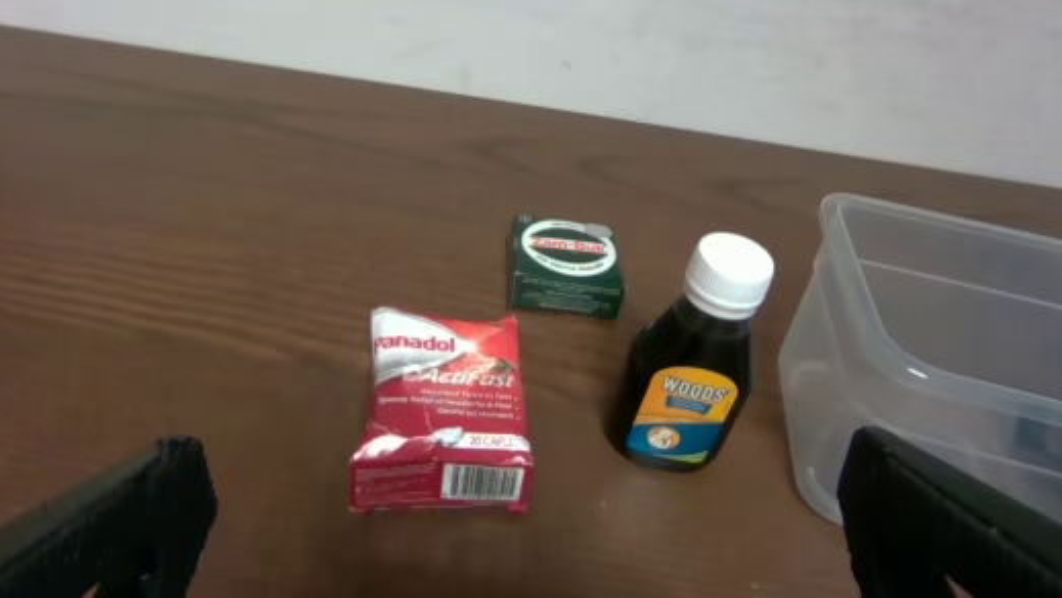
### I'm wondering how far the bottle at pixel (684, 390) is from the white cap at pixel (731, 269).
roughly 5.8 cm

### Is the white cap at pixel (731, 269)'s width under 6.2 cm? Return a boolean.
true

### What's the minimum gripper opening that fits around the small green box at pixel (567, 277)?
roughly 6.2 cm

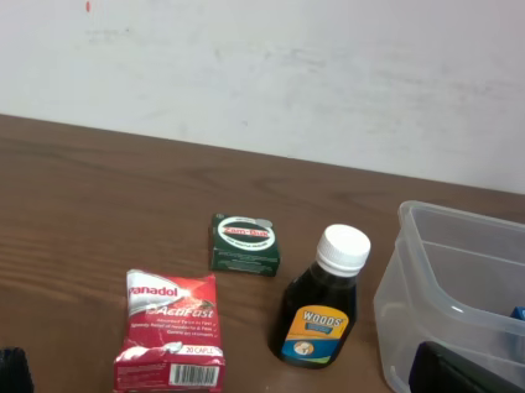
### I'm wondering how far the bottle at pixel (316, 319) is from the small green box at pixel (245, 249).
roughly 11.6 cm

